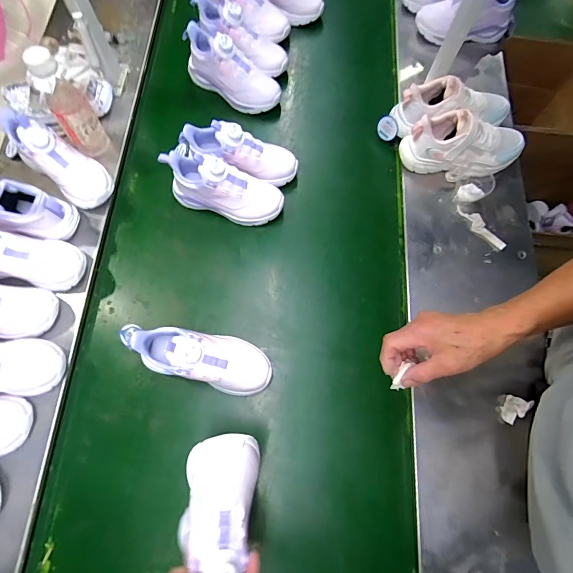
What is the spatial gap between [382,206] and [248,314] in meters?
0.35

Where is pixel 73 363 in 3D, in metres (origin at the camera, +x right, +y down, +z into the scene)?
(-0.365, 0.133, 0.612)

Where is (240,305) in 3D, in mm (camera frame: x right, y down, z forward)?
(-85, 34, 663)

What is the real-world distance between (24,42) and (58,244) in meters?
0.77

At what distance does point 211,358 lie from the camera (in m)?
0.55

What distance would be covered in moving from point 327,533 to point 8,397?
1.758ft

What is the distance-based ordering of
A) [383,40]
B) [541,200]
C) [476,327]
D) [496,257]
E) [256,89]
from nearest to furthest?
[476,327]
[496,257]
[256,89]
[383,40]
[541,200]

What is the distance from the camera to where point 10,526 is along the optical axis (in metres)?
0.53

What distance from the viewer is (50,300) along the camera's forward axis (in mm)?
600

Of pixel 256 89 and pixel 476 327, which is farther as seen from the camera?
pixel 256 89

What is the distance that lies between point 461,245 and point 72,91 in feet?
2.46

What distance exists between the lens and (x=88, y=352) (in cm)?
62.7

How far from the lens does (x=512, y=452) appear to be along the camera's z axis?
1.837ft

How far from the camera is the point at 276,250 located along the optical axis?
2.258ft

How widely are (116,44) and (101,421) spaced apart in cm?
82.8

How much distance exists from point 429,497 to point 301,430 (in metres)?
0.21

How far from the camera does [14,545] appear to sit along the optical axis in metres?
0.53

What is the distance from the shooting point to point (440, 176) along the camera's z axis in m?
0.71

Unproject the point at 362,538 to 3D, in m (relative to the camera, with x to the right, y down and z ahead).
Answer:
(0.118, 0.391, 0.553)

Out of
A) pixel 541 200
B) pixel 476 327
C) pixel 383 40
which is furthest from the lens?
pixel 541 200

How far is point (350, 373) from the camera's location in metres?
0.62

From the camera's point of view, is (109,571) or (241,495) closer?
(241,495)

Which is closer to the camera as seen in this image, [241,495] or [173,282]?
[241,495]
